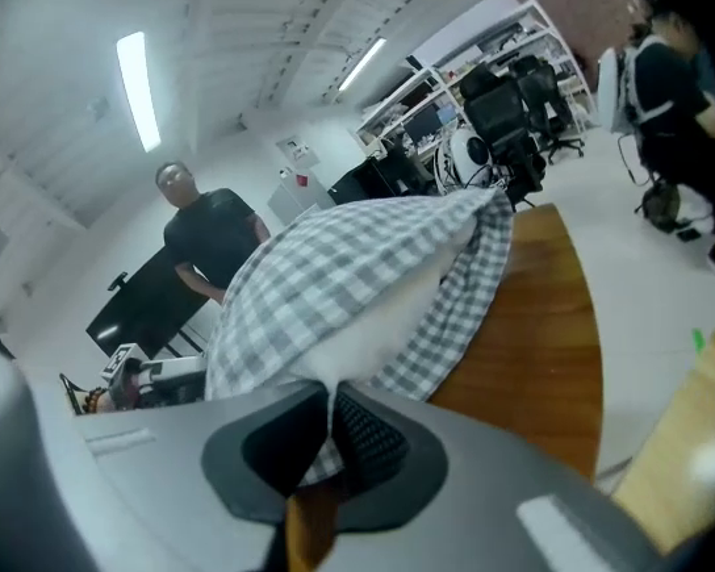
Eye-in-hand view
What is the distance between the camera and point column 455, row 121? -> 1959 millimetres
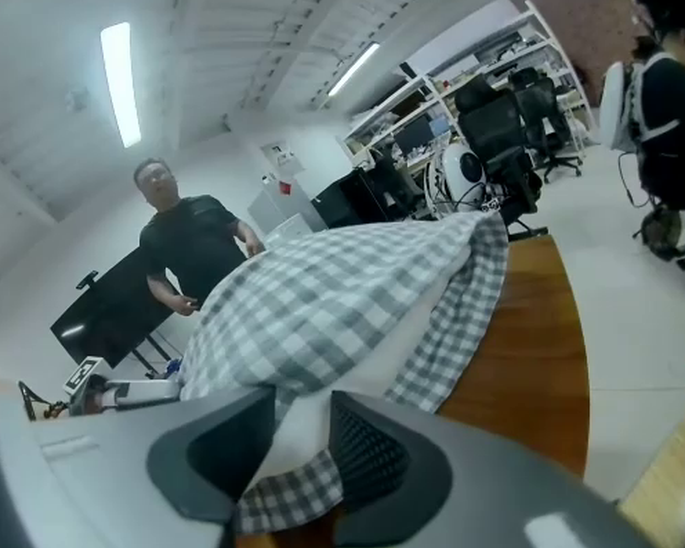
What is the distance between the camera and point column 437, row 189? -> 1165 millimetres
